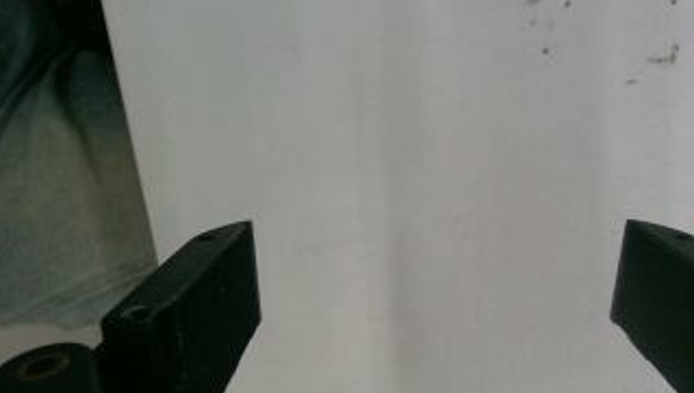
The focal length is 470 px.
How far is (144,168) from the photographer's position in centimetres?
21.9

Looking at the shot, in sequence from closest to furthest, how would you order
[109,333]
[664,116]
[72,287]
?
[109,333] < [664,116] < [72,287]

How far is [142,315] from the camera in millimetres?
70

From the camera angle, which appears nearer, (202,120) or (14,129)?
(202,120)

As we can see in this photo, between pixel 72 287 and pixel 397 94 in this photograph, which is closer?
pixel 397 94

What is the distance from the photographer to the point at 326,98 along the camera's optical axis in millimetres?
211

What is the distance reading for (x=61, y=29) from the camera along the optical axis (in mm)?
392

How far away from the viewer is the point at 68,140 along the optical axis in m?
0.327

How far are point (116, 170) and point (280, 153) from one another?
162 mm

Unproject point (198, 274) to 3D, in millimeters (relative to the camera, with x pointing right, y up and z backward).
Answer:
(-24, -13, -78)

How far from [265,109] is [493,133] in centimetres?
10.1

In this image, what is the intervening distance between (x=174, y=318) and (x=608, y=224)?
0.658ft

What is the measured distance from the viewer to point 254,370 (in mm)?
225

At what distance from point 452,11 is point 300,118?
80 millimetres

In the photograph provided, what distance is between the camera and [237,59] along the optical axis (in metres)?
0.212

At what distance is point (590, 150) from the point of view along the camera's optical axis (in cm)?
20.5

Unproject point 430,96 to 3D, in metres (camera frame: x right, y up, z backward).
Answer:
(0.037, 0.044, -0.207)

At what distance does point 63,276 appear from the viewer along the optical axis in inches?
12.66

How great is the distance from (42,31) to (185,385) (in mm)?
378

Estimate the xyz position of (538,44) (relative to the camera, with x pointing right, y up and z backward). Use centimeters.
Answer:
(8.4, 6.6, -20.2)

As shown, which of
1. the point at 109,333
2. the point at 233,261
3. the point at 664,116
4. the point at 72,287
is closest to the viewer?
the point at 109,333

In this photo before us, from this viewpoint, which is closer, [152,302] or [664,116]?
[152,302]

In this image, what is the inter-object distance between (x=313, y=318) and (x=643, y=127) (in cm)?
17.4
